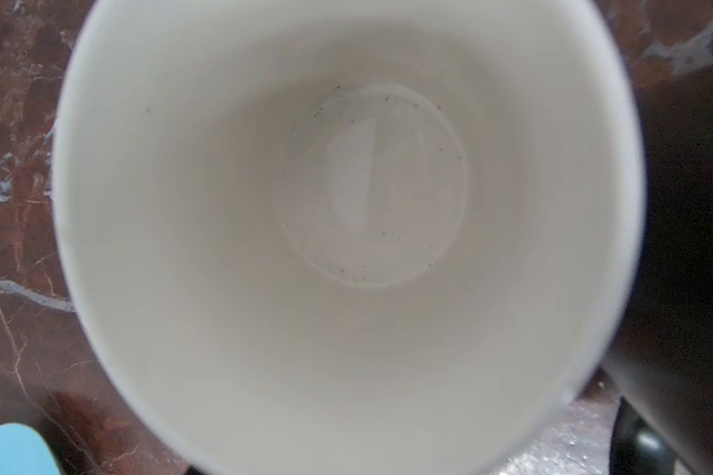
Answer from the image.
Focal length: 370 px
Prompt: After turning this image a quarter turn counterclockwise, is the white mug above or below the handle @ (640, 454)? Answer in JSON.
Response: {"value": "below"}

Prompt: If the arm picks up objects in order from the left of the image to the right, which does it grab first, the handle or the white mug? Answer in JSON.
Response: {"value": "the white mug"}

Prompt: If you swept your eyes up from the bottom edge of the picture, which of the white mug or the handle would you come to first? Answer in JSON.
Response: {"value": "the handle"}

